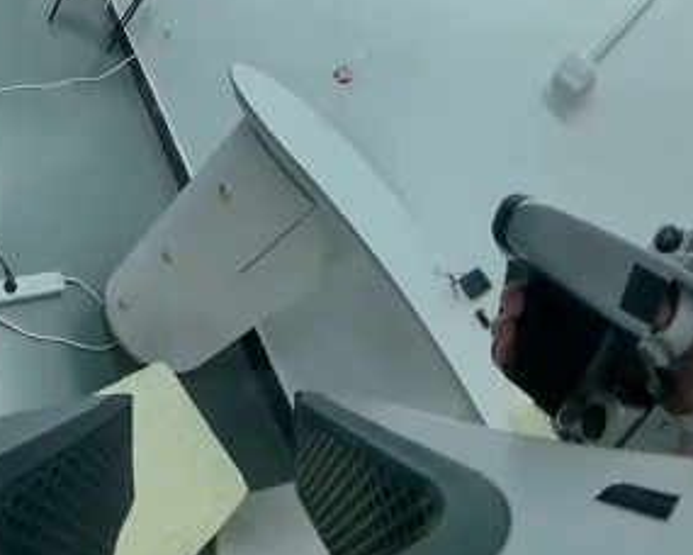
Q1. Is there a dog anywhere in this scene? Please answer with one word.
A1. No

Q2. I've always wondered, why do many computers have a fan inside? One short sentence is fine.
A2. The fan moves hot air away so the parts don't overheat.

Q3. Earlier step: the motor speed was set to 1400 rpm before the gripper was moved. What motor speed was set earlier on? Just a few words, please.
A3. 1400 rpm

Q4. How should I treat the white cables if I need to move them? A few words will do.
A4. Gently, without yanking or kinking them

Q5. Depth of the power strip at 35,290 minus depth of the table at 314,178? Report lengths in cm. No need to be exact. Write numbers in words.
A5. Eighteen centimetres.

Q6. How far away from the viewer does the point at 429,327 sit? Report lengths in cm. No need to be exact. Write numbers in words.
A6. Fifty-two centimetres.

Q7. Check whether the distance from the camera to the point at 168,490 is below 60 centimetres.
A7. Yes.

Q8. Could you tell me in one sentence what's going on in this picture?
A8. Two dark, mesh-patterned gripper fingers reach into a pale workspace with a large curved white object, a yellow sheet-like item, some white cables, and a hand holding a grey and black device.

